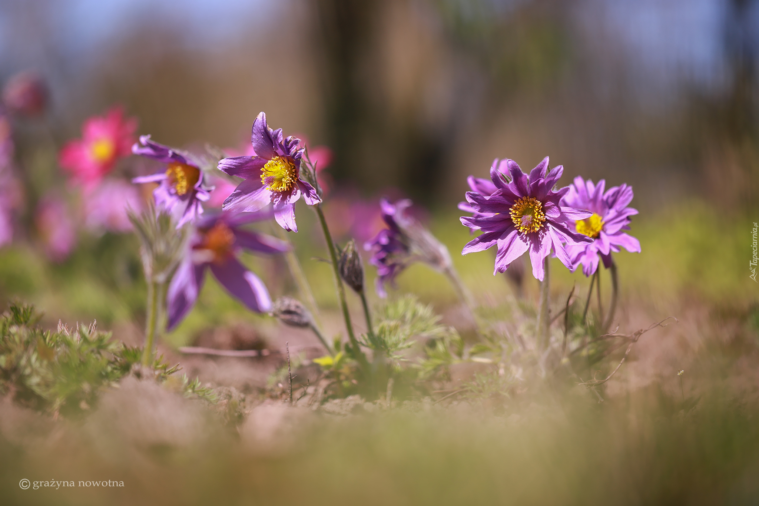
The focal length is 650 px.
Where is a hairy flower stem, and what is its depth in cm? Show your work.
Position in the image: (341, 287)
Opposite edges: (318, 204), (365, 369)
Size in the image = √((365 − 318)² + (369 − 204)²) = 172 px
Actual size ≈ 8.3 cm
Depth = focal length × actual size ÷ size in the image = 650 × 8.3 ÷ 172 = 31.4 cm
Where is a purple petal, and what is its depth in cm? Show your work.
Position in the image: (183, 291)
Opposite edges: (168, 330), (194, 264)
Size in the image = √((194 − 168)² + (330 − 264)²) = 71 px
Actual size ≈ 3.2 cm
Depth = focal length × actual size ÷ size in the image = 650 × 3.2 ÷ 71 = 29.3 cm
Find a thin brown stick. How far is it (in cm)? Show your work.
Position in the image: (238, 352)
Opposite edges: (179, 350), (320, 349)
Size in the image = √((320 − 179)² + (350 − 349)²) = 141 px
Actual size ≈ 7.6 cm
Depth = focal length × actual size ÷ size in the image = 650 × 7.6 ÷ 141 = 35.0 cm
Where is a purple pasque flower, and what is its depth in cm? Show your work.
Position in the image: (524, 217)
Opposite edges: (461, 217), (589, 238)
Size in the image = √((589 − 461)² + (238 − 217)²) = 130 px
Actual size ≈ 5.6 cm
Depth = focal length × actual size ÷ size in the image = 650 × 5.6 ÷ 130 = 28.0 cm
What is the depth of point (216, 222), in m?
0.324
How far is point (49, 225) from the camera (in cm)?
63.6
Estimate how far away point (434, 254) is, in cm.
36.4
